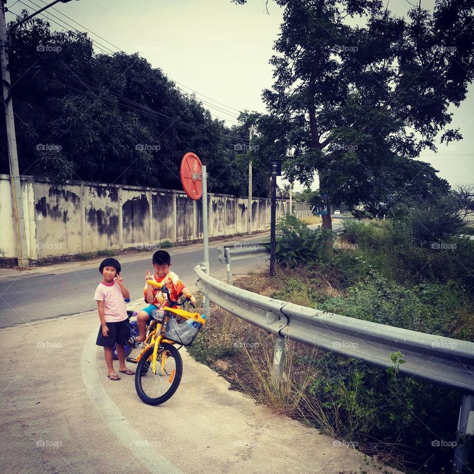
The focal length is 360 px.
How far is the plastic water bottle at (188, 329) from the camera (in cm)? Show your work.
Opposite edges: (203, 315), (181, 343)
Actual size ≈ 34.4 cm
Apparent size = √((203 − 181)² + (343 − 315)²) = 36 px
Distance = focal length × actual size ÷ apparent size = 360 × 34.4 ÷ 36 = 344.0 cm
